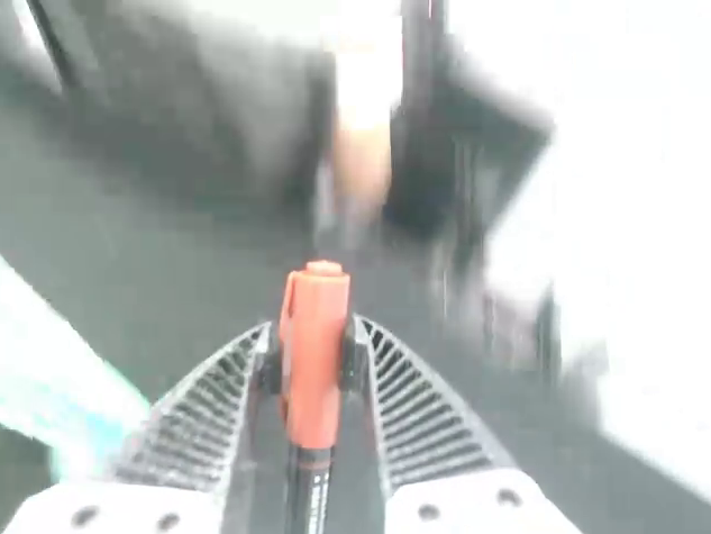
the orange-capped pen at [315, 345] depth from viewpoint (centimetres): 12.9
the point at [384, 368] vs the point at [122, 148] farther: point at [122, 148]
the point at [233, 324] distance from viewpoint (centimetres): 45.4
